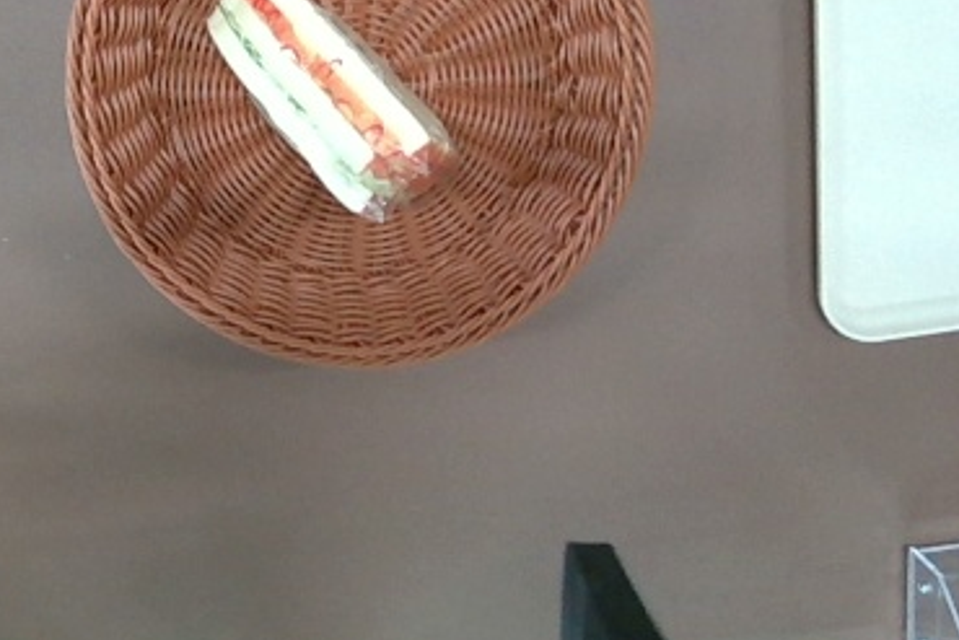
Lining my fingers up with the basket at <550, 224> takes a sideways move of 4.8 inches to the right.
According to the wrist camera, the sandwich at <325, 89> sits relative to the claw's center line at 2.7 inches up.
Measured left/right from the fingertips, the sandwich at <325, 89> sits 0.1 inches to the right.
In the gripper's forward direction, the gap from the tips to the sandwich at <325, 89> measures 12.4 inches.
